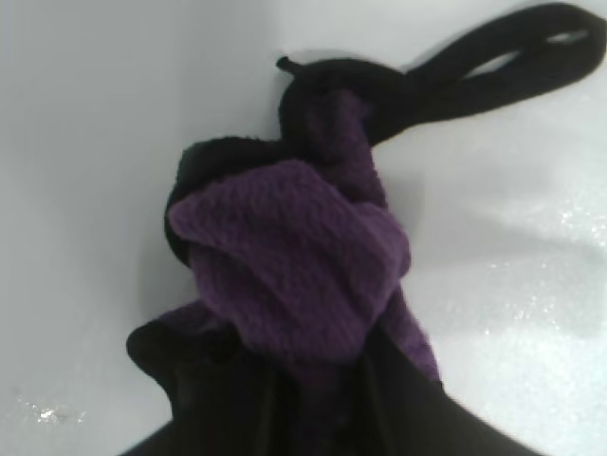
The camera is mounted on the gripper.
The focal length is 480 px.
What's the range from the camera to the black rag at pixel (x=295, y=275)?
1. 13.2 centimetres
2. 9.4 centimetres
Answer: 2
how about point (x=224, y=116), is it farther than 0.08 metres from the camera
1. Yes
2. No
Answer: 1
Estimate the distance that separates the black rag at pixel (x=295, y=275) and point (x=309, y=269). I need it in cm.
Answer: 0.3 centimetres.
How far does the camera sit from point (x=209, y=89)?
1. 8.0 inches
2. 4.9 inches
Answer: 2
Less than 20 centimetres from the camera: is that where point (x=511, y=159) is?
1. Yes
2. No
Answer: 1
